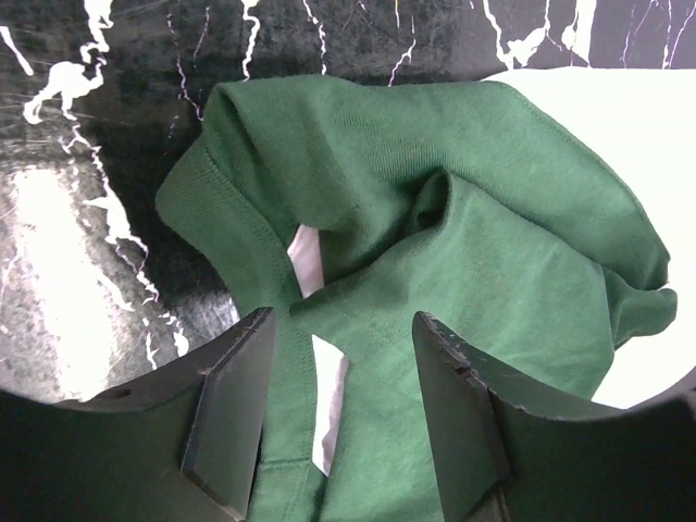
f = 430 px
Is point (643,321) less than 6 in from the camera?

no

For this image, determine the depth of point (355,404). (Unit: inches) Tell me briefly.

Relative to the camera, point (355,404) sits at a depth of 7.5 in.

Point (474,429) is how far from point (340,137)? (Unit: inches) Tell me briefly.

The distance from point (340,137) to point (474,429) is 3.5 in.

